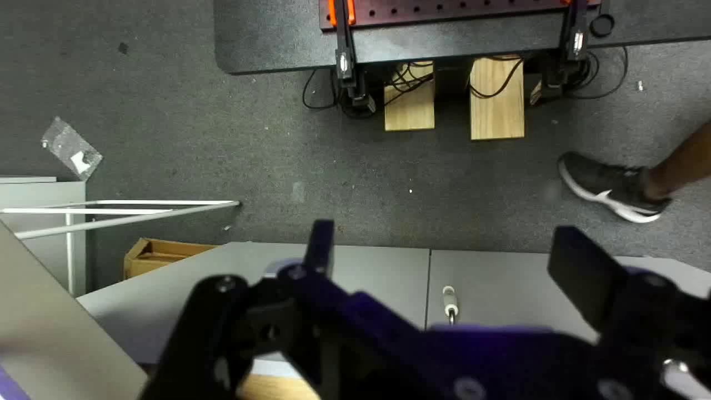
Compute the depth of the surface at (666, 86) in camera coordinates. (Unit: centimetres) About 92.8 cm
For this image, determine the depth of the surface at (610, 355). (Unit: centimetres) About 7.8 cm
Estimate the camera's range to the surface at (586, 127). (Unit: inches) About 37.8 in
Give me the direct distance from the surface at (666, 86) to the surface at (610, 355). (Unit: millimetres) About 1109 mm
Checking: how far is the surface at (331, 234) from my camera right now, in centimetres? About 14.4 cm
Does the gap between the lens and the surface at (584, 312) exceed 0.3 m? No
